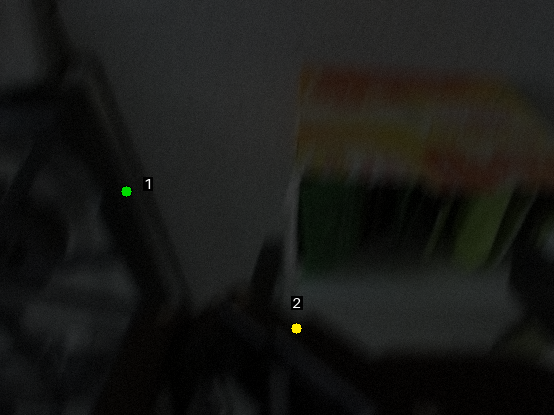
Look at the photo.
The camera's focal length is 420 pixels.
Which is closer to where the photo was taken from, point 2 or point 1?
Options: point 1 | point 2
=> point 2
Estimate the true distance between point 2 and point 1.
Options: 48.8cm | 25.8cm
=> 25.8cm
